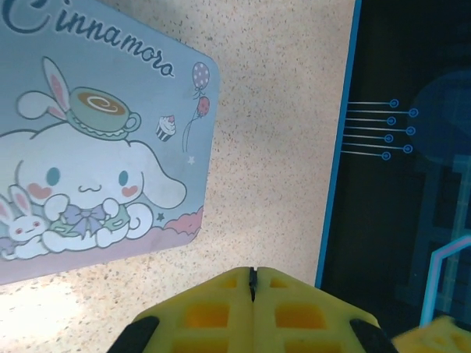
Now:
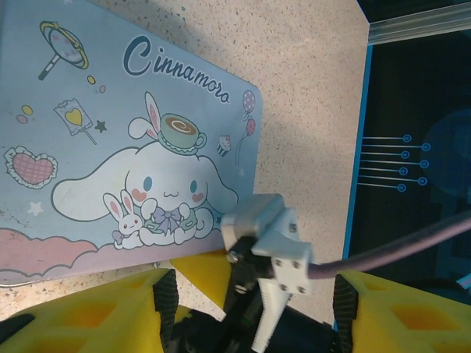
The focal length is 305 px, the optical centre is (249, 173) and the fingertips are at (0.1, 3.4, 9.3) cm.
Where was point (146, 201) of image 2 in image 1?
[51, 198]
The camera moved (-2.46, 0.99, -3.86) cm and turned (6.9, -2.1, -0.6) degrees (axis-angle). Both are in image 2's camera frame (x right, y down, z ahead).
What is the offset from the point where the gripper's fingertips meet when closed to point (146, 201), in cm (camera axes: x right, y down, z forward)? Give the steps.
In image 1: (51, 198)
Lens distortion: small
Without the rotation = (51, 198) rotated by (-6.9, 2.1, 0.6) degrees = (63, 232)
Shift in x = 63 − 146 = -83 px
Pixels from centre = 63 − 249 = -186 px
Depth = (focal length × move right − pixels from centre × move ahead) ÷ shift = (305 × (-2.46) − (-186) × (-3.86)) ÷ (-83) = (-750.3 − 717.96) ÷ (-83) = -1468.26 ÷ (-83) = 17.7 cm
Right of the camera = (x − centre x) × depth ÷ focal length = (146 − 249) × 17.7 ÷ 305 = -6.0 cm
Down from the camera = (y − centre y) × depth ÷ focal length = (201 − 173) × 17.7 ÷ 305 = 1.6 cm
Offset = (right, down, depth) − fingertips = (-6.0, 1.6, 17.7) − (0.1, 3.4, 9.3) = (-6.1, -1.8, 8.4) cm
Is that point where the fingertips would close? no
